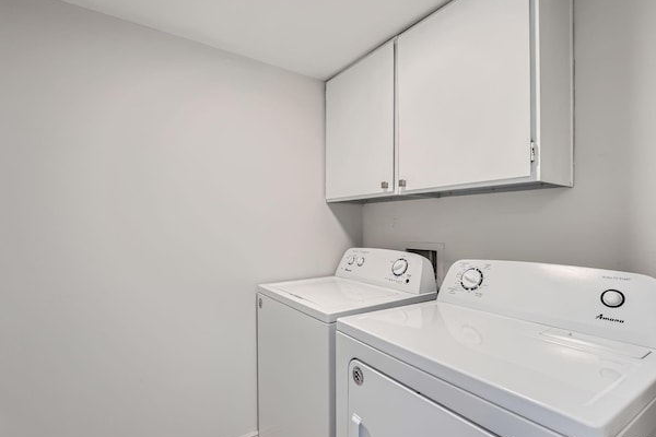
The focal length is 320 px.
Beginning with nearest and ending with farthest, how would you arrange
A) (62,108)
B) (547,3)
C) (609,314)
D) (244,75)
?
1. (609,314)
2. (547,3)
3. (62,108)
4. (244,75)

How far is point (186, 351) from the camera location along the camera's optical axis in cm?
158

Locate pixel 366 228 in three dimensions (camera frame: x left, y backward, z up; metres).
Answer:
(-0.26, -2.19, -0.07)

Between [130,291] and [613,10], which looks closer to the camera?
[613,10]

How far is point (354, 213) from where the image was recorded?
2.19 metres

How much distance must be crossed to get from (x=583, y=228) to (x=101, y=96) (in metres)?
2.01

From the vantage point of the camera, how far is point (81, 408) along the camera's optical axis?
1.35 metres

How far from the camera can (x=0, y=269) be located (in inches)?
48.1

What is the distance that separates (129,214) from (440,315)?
1376mm

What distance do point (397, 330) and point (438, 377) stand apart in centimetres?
24

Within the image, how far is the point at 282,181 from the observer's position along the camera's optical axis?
1.87 m

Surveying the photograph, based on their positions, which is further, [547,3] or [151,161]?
[151,161]

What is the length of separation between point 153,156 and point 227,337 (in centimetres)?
97

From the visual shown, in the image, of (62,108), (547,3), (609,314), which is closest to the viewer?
(609,314)

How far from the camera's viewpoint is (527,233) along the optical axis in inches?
52.4

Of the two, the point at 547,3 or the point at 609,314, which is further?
the point at 547,3

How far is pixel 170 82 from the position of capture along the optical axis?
1.56 meters

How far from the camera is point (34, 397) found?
128 cm

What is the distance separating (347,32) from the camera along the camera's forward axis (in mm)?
1523

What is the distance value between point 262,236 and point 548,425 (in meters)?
1.47

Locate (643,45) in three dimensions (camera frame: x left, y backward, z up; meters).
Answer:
(-1.05, -1.06, 0.57)

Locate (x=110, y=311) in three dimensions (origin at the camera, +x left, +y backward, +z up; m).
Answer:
(0.95, -1.42, -0.41)

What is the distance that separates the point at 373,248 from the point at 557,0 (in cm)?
139
